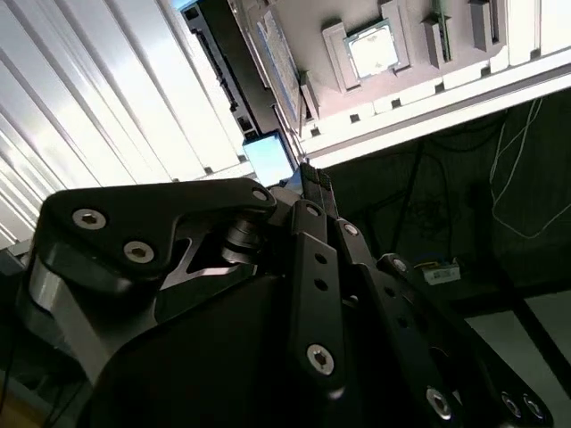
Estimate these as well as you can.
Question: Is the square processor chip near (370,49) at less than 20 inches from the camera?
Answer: Yes.

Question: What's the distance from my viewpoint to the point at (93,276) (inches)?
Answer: The camera is 2.7 inches from the point at (93,276).

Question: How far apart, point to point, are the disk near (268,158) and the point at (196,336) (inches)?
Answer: approx 5.3 inches

